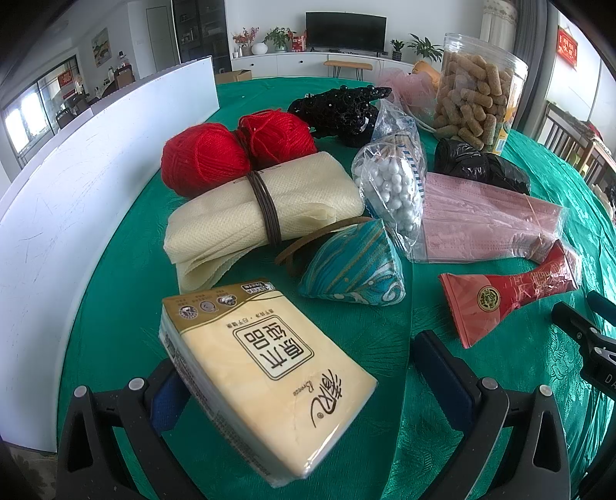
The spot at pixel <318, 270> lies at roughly 114 mm from the camera.
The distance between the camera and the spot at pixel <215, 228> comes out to 114 mm.
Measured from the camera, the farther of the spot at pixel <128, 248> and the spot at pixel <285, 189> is the spot at pixel <128, 248>.
